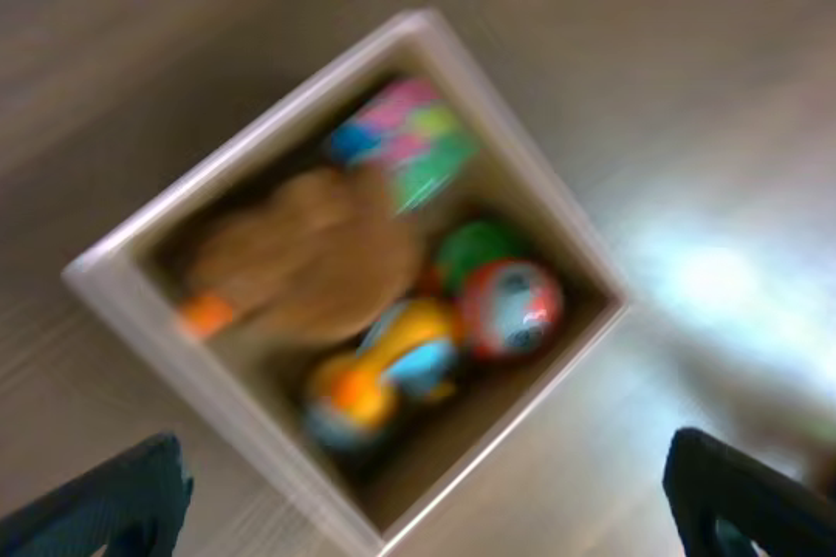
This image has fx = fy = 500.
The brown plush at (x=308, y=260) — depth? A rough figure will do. 0.25 m
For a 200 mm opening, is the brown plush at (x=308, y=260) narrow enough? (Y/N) Y
